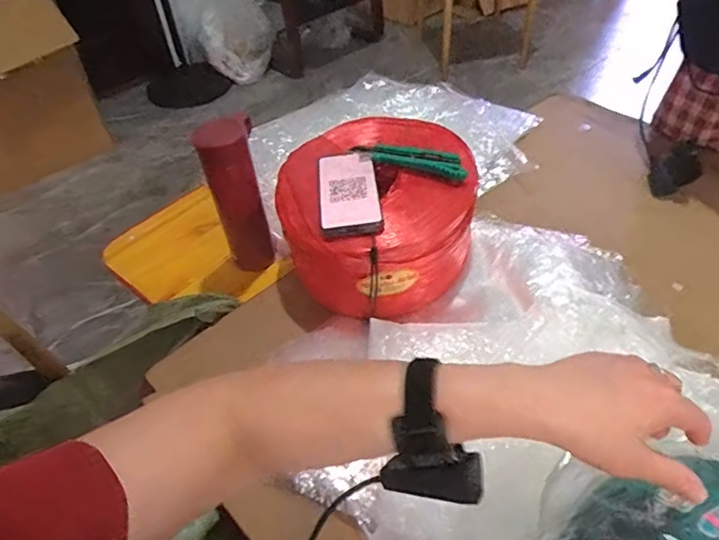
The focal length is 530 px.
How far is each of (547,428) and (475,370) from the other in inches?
2.24

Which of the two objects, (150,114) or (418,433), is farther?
(150,114)

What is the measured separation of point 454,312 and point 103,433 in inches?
18.06

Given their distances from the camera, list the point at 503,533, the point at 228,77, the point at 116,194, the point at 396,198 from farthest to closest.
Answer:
the point at 228,77 → the point at 116,194 → the point at 396,198 → the point at 503,533

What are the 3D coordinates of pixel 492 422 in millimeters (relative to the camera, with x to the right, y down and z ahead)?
(84, 96, 333)

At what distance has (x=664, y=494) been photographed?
0.437 metres

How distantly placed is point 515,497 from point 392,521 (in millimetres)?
116

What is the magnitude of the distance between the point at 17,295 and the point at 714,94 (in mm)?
1890

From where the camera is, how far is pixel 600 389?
33.3 centimetres

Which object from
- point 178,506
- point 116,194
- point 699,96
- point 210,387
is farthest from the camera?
point 116,194

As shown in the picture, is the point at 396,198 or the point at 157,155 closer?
the point at 396,198

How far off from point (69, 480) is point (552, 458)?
1.310 ft

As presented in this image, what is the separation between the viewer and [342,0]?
8.497 feet

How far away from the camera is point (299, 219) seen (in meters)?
0.667

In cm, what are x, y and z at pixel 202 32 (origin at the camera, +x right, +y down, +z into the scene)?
(-66.6, -100.8, 224.3)

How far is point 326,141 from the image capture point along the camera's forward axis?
2.581 ft

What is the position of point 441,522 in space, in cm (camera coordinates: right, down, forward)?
(7.3, 22.5, 47.0)

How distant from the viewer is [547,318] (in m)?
0.606

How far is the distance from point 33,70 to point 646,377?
2033 millimetres

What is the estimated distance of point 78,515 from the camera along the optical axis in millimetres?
271

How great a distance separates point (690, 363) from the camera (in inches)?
22.36

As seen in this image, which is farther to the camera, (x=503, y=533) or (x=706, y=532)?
(x=503, y=533)

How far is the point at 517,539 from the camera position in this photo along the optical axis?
1.543ft
